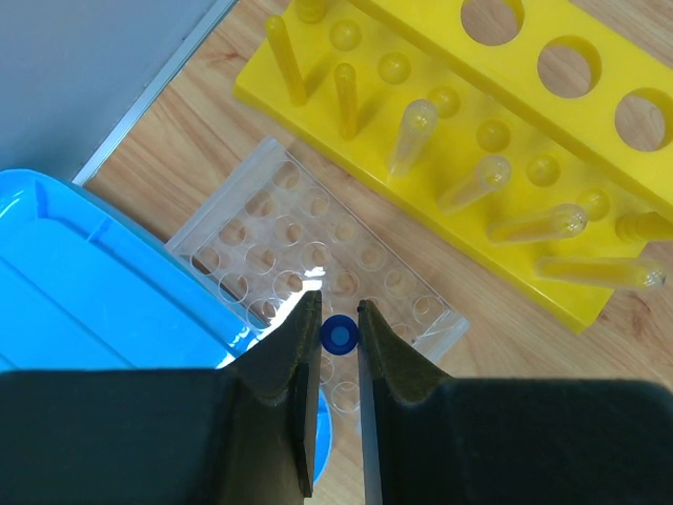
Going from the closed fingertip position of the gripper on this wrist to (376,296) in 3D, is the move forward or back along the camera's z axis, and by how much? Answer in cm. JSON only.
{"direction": "forward", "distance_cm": 7.9}

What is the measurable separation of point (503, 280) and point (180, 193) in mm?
188

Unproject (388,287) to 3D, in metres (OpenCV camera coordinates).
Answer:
(0.025, 0.017, 0.228)

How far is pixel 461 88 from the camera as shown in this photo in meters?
0.22

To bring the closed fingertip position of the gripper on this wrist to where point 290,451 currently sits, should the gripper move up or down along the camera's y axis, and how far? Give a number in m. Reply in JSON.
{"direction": "down", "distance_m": 0.020}

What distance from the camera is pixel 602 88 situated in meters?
0.14

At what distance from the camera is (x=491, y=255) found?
215 millimetres

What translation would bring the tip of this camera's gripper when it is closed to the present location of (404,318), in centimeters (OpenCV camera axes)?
(3.5, 1.6, 7.8)

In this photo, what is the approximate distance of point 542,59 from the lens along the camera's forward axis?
0.23 meters

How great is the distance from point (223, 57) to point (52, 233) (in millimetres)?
138

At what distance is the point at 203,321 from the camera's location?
0.734ft

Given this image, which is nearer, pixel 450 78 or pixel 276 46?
pixel 276 46

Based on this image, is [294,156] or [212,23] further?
[212,23]

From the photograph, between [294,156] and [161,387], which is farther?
[294,156]

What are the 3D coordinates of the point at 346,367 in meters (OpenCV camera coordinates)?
(0.002, 0.062, 0.228)

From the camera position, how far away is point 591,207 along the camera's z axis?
0.21m

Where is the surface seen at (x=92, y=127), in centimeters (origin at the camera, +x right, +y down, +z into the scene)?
(-16.5, -8.4, 26.7)

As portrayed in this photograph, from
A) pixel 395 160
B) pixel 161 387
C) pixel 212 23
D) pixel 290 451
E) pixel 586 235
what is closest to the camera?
pixel 161 387

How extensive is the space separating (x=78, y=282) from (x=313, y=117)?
0.16 meters

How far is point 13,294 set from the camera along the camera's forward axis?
0.23 m

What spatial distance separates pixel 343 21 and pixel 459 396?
8.91 inches

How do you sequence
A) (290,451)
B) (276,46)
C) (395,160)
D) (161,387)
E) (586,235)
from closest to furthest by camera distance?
(161,387), (290,451), (276,46), (395,160), (586,235)

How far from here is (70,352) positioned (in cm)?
22.3

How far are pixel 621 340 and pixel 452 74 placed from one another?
0.17 meters

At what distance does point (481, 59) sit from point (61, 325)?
0.24 metres

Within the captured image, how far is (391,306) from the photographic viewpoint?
0.23m

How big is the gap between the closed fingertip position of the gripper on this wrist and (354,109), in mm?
90
